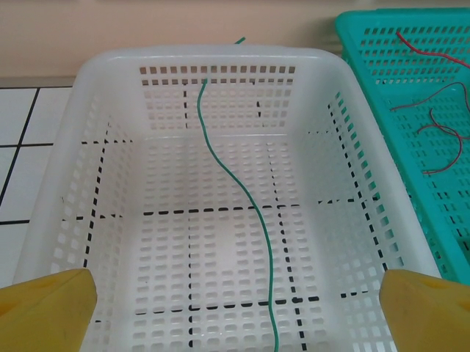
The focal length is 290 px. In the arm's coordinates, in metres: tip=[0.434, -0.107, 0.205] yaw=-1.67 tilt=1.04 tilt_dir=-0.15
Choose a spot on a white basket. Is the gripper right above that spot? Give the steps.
White basket: at (220, 55)
Where the gripper would land: (218, 333)
Offset right in the image: about -0.010 m
Offset up in the image: about 0.241 m
Image right, in the arm's axes = (cos(yaw), sin(yaw)) = (cos(-1.67), sin(-1.67)) = (-0.099, -0.995)
Image up, in the arm's axes = (-sin(yaw), cos(yaw)) = (0.995, -0.099)
Move = offset right * image right + offset up * image up = -0.010 * (-0.099, -0.995) + 0.241 * (0.995, -0.099) = (0.241, -0.014) m
New position = tip + move = (0.434, -0.107) + (0.241, -0.014) = (0.675, -0.121) m
Distance to move = sqrt(0.241^2 + (-0.014)^2) = 0.241 m
Lined up (within 0.02 m)? 0.241 >= 0.02, so no
